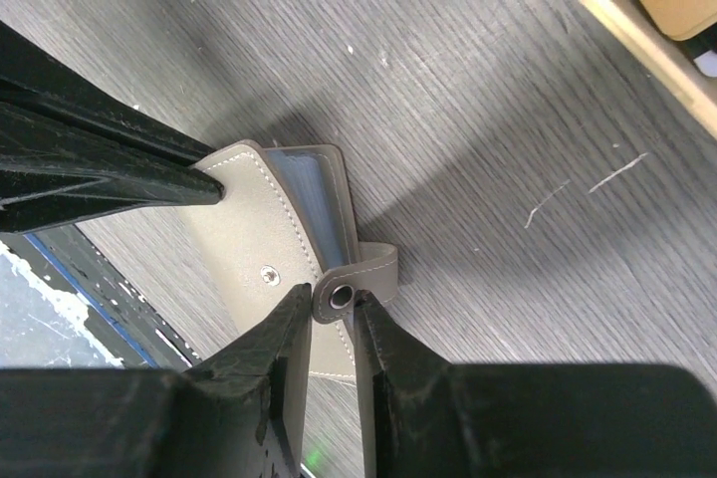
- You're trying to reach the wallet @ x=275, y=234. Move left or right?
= left
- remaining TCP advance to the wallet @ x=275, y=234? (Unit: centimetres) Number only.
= 1.9
